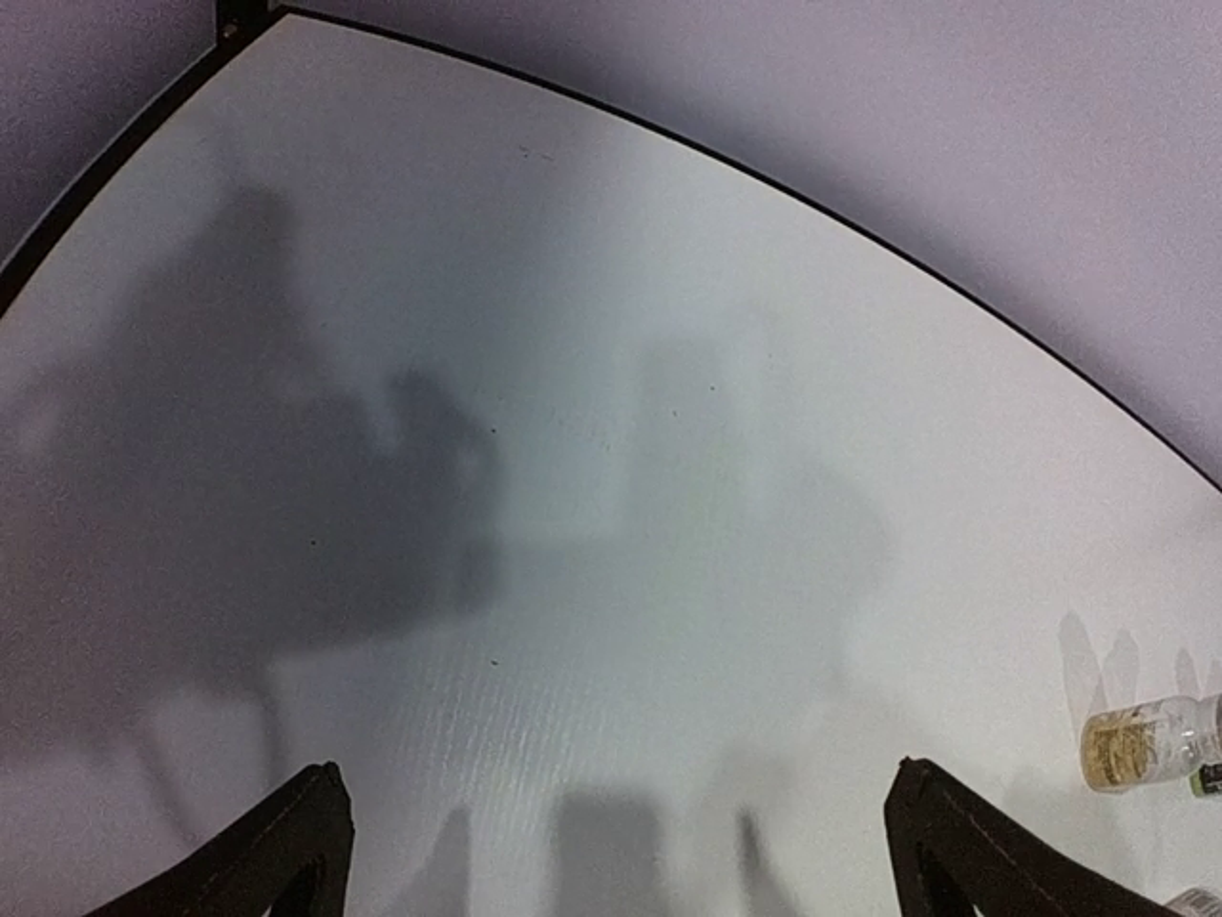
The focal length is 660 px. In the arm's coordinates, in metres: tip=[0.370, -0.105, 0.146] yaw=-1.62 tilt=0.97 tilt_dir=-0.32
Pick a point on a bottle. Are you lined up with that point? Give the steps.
Bottle: at (1131, 749)
Where the gripper would land if lowered straight down: (471, 795)
Error right in the picture ≈ 0.353 m
Error up in the picture ≈ -0.018 m, after correcting for the viewing angle (in raw pixels, the point is above the landing spot)
Picture right, in the arm's axes = (cos(yaw), sin(yaw)) = (cos(-1.62), sin(-1.62)) = (-0.049, -0.999)
Picture up, in the arm's axes = (-sin(yaw), cos(yaw)) = (0.999, -0.049)
Move = error right × picture right + error up × picture up = 0.353 × (-0.049, -0.999) + (-0.018) × (0.999, -0.049) = (-0.035, -0.352) m
Target = tip + move = (0.370, -0.105) + (-0.035, -0.352) = (0.335, -0.457) m
Length of the move = √((-0.035)² + (-0.352)²) = 0.354 m
Lined up (within 0.02 m)? 0.354 ≥ 0.02, so no
